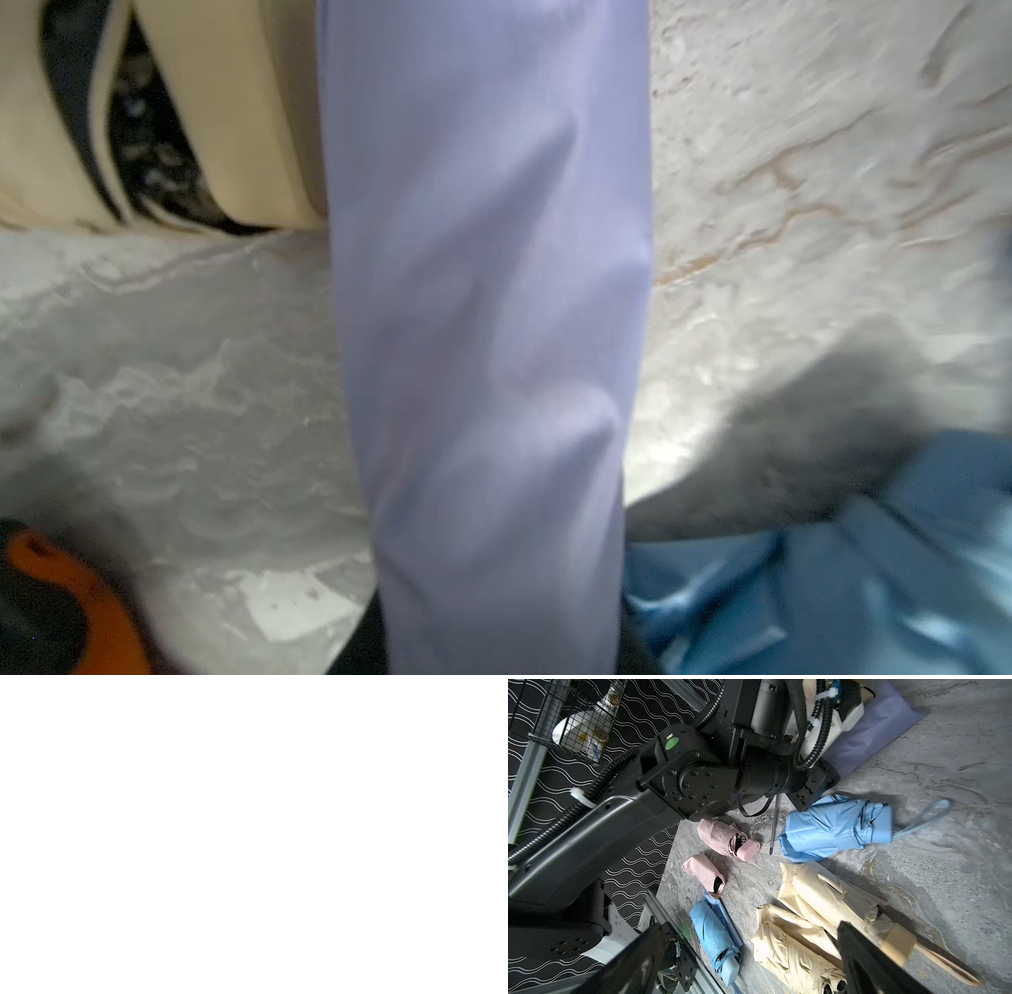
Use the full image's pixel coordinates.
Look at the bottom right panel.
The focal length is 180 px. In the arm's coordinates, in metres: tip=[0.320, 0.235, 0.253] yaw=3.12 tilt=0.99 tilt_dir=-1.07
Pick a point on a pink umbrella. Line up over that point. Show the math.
Pink umbrella: pixel (726, 837)
Where the gripper would land: (839, 915)
Gap right in the picture ≈ -0.221 m
Gap up in the picture ≈ 0.147 m
Picture right, in the arm's axes = (cos(yaw), sin(yaw)) = (cos(3.12), sin(3.12)) = (-1.000, 0.022)
Picture up, in the arm's axes = (-sin(yaw), cos(yaw)) = (-0.022, -1.000)
Move = gap right * picture right + gap up * picture up = -0.221 * (-1.000, 0.022) + 0.147 * (-0.022, -1.000) = (0.218, -0.152) m
Goal = tip + move = (0.320, 0.235) + (0.218, -0.152) = (0.538, 0.083) m
Distance to move = sqrt(0.218^2 + (-0.152)^2) = 0.266 m
Lined up before the move (within 0.02 m)? 0.266 >= 0.02, so no
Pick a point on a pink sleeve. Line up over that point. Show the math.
Pink sleeve: pixel (703, 869)
Where the gripper would land: (839, 915)
Gap right in the picture ≈ -0.304 m
Gap up in the picture ≈ 0.086 m
Picture right, in the arm's axes = (cos(yaw), sin(yaw)) = (cos(3.12), sin(3.12)) = (-1.000, 0.022)
Picture up, in the arm's axes = (-sin(yaw), cos(yaw)) = (-0.022, -1.000)
Move = gap right * picture right + gap up * picture up = -0.304 * (-1.000, 0.022) + 0.086 * (-0.022, -1.000) = (0.302, -0.093) m
Goal = tip + move = (0.320, 0.235) + (0.302, -0.093) = (0.622, 0.142) m
Distance to move = sqrt(0.302^2 + (-0.093)^2) = 0.316 m
Lined up before the move (within 0.02 m)? 0.316 >= 0.02, so no
